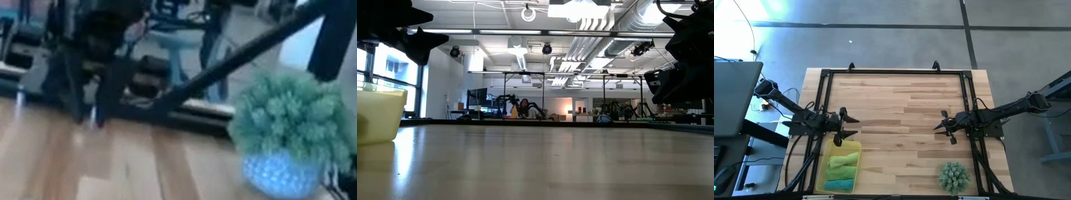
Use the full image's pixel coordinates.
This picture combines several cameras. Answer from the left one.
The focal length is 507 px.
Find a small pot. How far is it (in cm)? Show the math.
Location: (286, 174)
Edges: (243, 176), (321, 176)
Span in the image = 321 − 243 = 78 px
Actual span ≈ 8.3 cm
Distance from the camera = focal length × actual span ÷ span in the image = 507 × 8.3 ÷ 78 = 54.0 cm
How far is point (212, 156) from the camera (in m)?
0.646
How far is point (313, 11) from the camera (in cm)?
67.4
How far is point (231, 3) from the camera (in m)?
1.496
